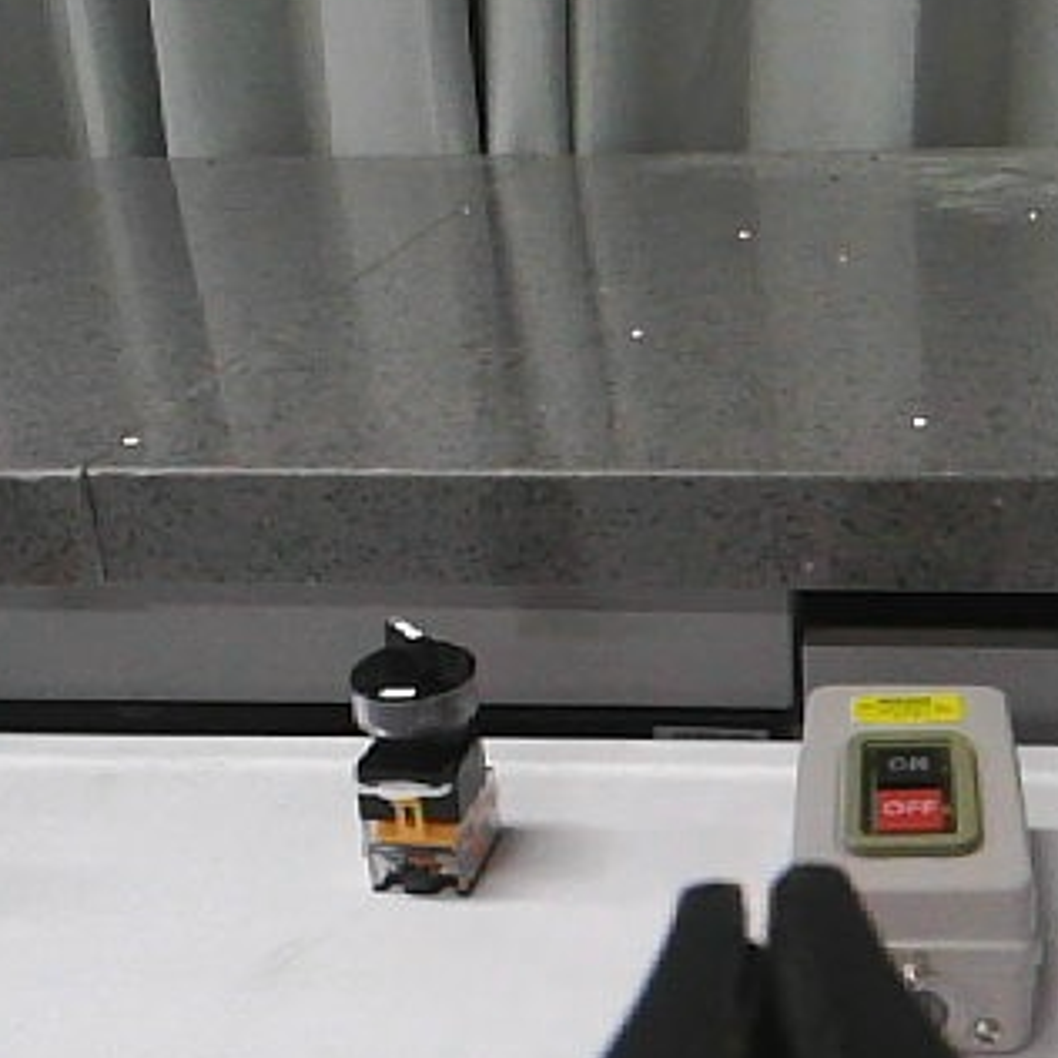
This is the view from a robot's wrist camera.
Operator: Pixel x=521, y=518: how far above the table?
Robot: ~8.1 cm
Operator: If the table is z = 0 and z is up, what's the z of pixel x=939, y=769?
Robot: ~5.2 cm
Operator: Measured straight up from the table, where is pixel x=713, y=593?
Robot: ~5.0 cm
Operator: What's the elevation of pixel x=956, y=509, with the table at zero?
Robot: ~8.5 cm
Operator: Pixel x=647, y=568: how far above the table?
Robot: ~6.4 cm
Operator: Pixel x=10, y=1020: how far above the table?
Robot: ~0.0 cm
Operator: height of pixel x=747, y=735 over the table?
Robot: ~0.0 cm
